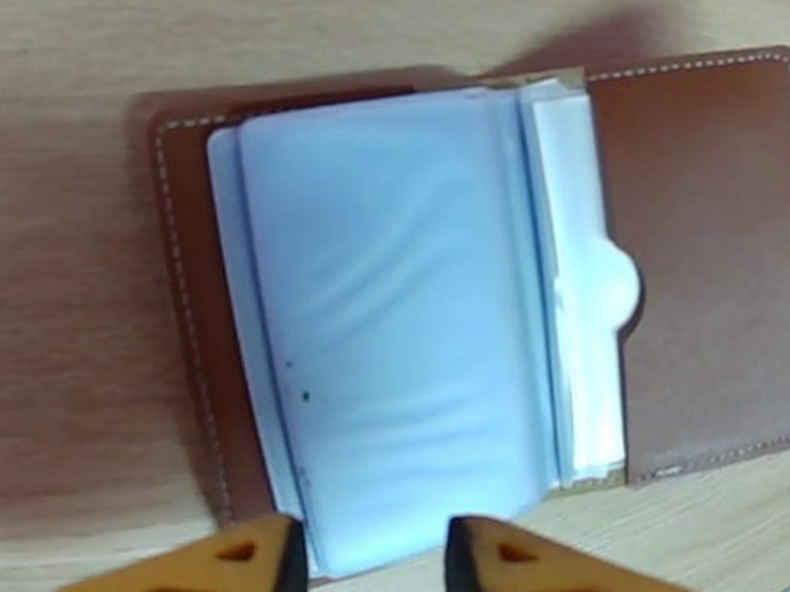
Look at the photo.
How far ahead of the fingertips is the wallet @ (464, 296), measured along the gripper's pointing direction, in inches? About 2.2 in, forward only.
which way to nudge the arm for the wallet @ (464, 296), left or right Pretty sure it's right.
